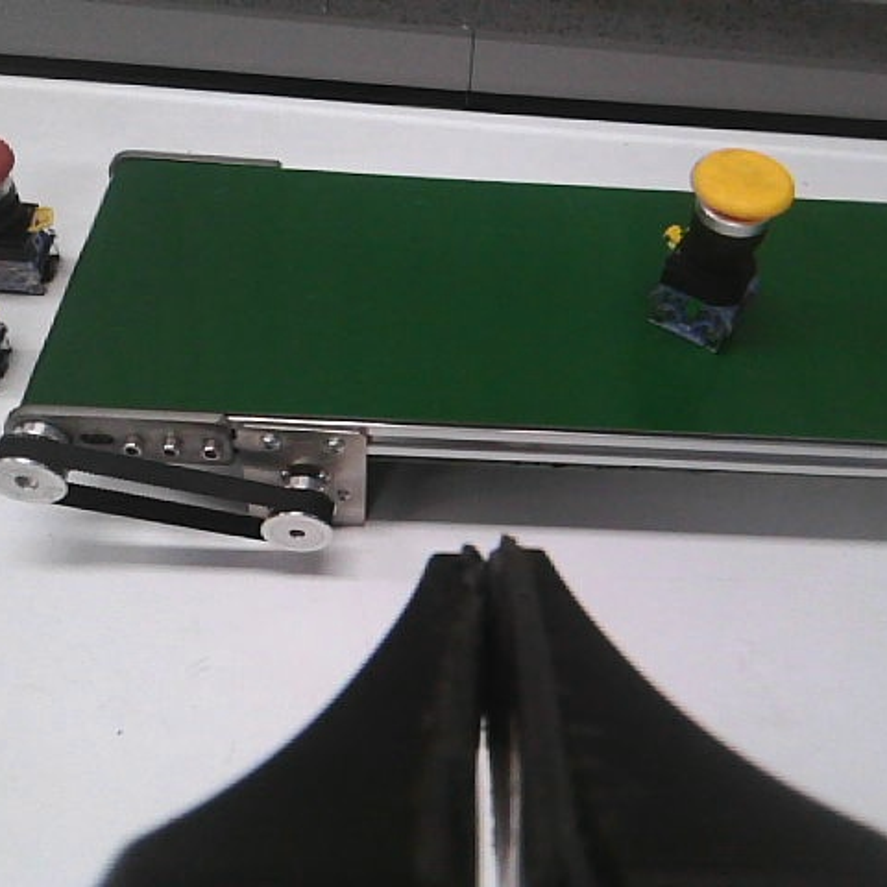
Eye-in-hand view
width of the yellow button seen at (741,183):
0.037 meters.
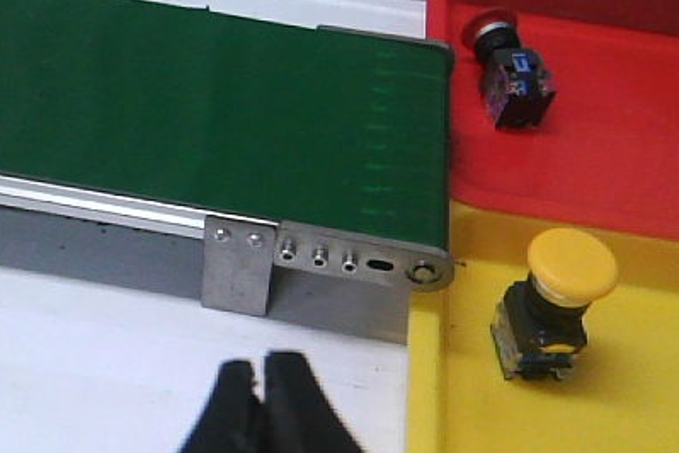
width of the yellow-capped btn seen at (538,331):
0.037 meters.
